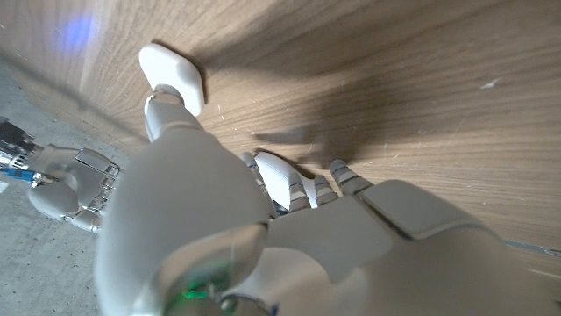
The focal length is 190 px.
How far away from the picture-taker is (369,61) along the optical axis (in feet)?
0.31

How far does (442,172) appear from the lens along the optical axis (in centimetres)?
14.2

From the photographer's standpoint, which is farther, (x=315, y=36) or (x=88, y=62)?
(x=88, y=62)

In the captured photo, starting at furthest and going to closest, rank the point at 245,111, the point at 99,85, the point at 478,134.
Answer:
the point at 99,85 → the point at 245,111 → the point at 478,134

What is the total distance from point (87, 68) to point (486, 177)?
391 millimetres

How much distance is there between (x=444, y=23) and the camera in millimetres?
74

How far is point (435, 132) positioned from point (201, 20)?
0.491 ft

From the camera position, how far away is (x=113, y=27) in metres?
0.15

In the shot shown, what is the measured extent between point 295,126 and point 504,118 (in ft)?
0.38

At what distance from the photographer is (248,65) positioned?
0.13 metres

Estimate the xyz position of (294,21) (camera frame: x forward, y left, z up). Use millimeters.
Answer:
(94, -9, 63)

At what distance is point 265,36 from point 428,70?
0.266 feet

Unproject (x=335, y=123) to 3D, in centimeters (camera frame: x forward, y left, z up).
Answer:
(14.1, -4.3, 2.6)

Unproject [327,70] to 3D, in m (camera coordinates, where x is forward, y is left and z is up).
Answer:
(0.109, -0.029, 0.047)

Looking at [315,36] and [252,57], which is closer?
[315,36]

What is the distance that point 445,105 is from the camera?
0.327 ft

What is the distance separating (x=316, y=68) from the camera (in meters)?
0.11

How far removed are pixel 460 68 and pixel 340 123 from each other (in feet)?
0.21

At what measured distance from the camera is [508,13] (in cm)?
6.6

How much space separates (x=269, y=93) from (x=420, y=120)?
0.10m

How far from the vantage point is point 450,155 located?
12.6 centimetres

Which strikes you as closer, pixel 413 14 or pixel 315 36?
pixel 413 14

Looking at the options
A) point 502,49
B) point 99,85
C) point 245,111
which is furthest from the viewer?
point 99,85
